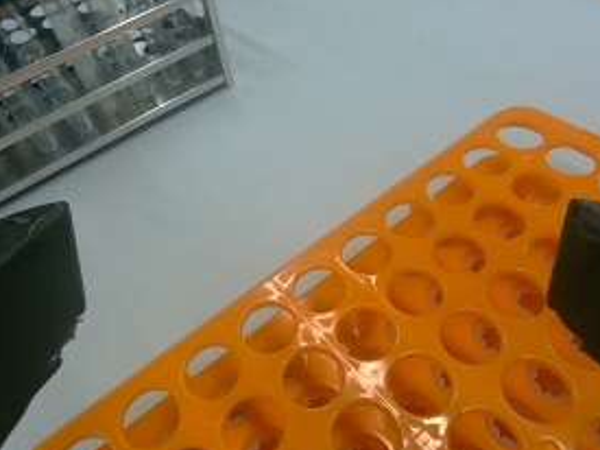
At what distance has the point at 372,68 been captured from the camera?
33.5 cm

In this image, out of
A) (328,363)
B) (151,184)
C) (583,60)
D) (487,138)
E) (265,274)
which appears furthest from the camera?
(583,60)

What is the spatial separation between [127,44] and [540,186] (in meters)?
0.24

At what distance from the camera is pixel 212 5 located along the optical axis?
296 mm

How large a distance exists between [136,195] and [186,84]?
0.305 ft

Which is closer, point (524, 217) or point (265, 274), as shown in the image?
point (524, 217)

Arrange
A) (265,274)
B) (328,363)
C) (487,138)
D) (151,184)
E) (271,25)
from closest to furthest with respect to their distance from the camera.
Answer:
(328,363) < (487,138) < (265,274) < (151,184) < (271,25)

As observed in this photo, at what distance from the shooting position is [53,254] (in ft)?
0.24

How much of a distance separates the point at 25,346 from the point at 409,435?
102 mm

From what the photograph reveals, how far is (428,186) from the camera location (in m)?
0.19

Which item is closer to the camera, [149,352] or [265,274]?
[149,352]

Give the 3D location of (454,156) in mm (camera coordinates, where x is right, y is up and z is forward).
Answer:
(64, 29, 199)

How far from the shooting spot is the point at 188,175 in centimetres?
28.2

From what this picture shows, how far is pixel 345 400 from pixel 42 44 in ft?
0.83

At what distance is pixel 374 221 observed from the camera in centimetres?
18.1

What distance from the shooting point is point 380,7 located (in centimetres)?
39.2

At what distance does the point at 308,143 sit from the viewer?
0.29 metres

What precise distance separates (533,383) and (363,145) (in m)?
0.17

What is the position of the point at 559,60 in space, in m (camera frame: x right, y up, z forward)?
(0.170, 0.108, 0.316)

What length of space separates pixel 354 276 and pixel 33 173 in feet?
0.73

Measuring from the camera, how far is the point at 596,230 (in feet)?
0.25

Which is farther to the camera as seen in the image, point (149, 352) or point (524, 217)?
point (149, 352)

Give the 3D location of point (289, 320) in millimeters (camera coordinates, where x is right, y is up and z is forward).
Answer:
(-4, -32, 160)
